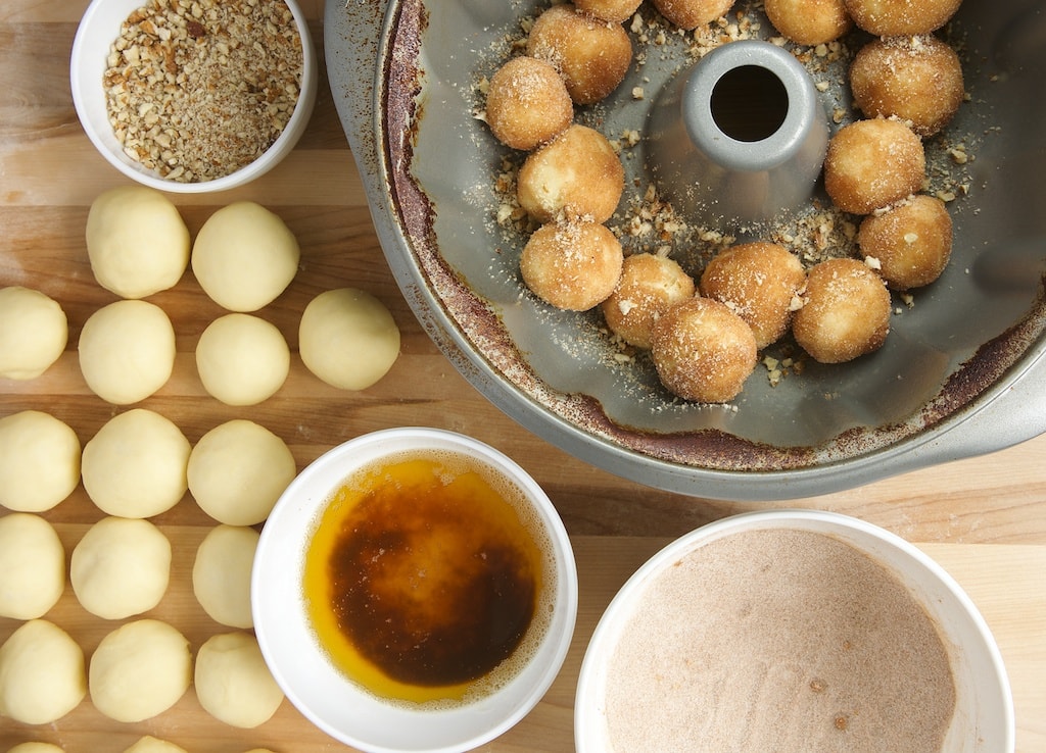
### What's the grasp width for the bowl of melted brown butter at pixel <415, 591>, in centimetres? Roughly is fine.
Measured across, the bowl of melted brown butter at pixel <415, 591> comes to 12 cm.

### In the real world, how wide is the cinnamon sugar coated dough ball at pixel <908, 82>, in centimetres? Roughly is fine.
The estimated width of the cinnamon sugar coated dough ball at pixel <908, 82> is 4 cm.

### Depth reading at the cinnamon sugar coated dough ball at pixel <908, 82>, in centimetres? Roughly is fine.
The camera sees the cinnamon sugar coated dough ball at pixel <908, 82> at a depth of 44 cm.

